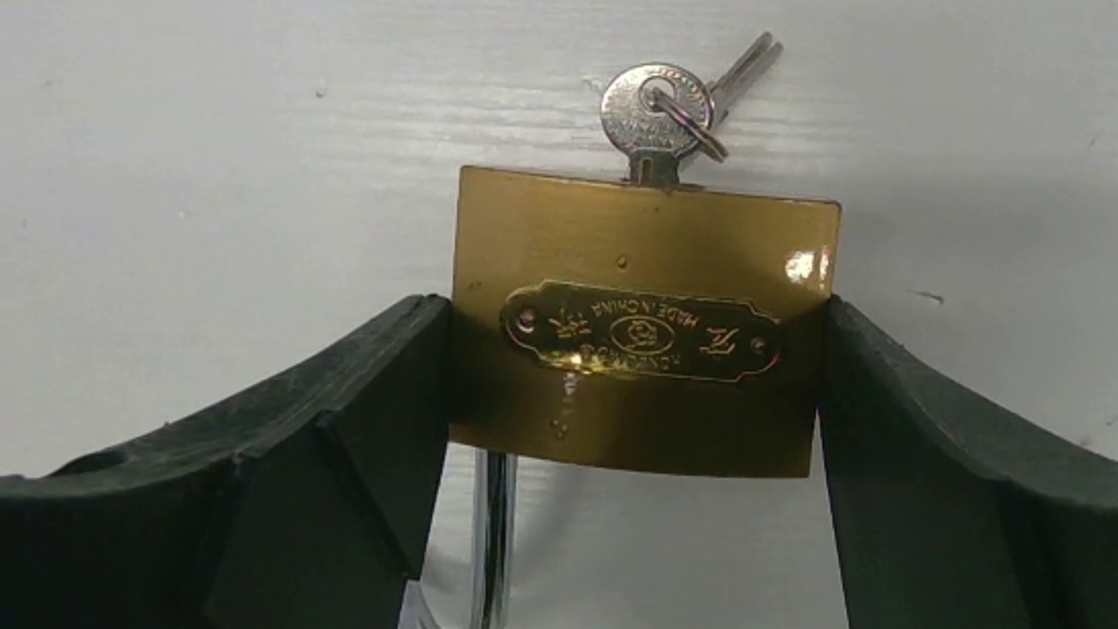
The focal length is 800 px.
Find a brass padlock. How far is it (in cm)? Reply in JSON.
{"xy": [641, 317], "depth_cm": 13.8}
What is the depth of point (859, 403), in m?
0.11
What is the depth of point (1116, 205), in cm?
18.0
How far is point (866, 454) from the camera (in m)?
0.11
